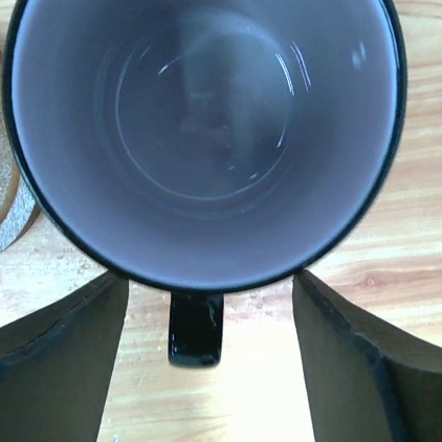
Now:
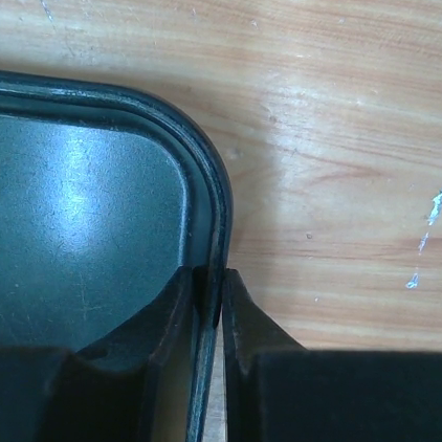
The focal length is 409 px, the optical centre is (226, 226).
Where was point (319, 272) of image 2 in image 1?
out of view
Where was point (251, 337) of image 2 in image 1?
on the gripper
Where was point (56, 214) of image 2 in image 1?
out of view
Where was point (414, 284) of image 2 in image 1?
out of view
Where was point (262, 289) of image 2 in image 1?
out of view
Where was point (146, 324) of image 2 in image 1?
on the gripper
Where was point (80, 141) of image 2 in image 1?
out of view
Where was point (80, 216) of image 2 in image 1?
out of view
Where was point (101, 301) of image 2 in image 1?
out of view
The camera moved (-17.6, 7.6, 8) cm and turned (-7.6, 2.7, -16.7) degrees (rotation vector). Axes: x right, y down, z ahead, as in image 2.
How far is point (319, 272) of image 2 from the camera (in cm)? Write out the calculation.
Match in image 1: out of view, so can't triangulate
Depth by eye ~ 16.0 cm
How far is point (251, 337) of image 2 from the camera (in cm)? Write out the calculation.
Match in image 1: it moves with the camera, so can't triangulate
Depth by eye ~ 8.4 cm
